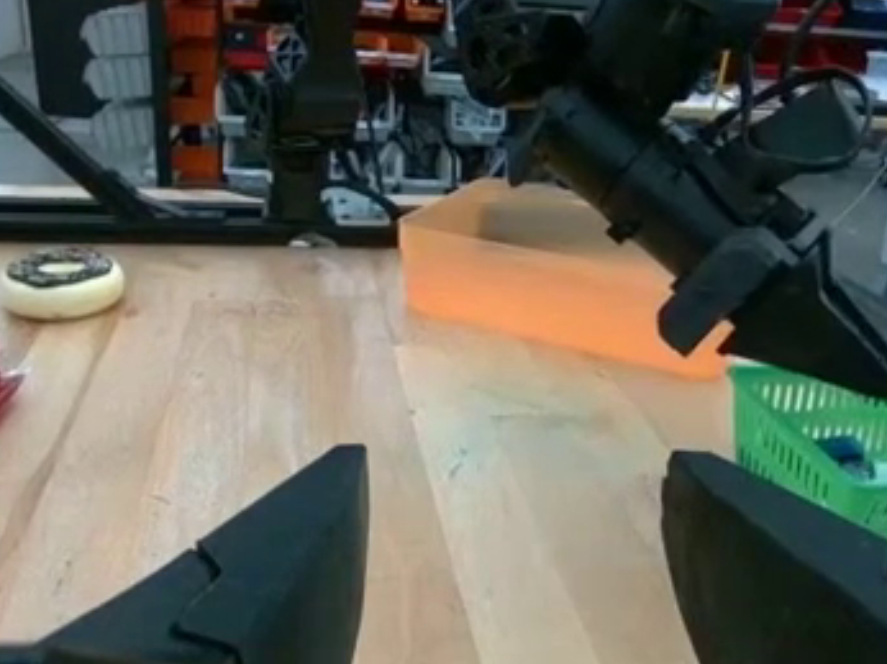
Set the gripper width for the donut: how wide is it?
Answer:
~3.2 inches.
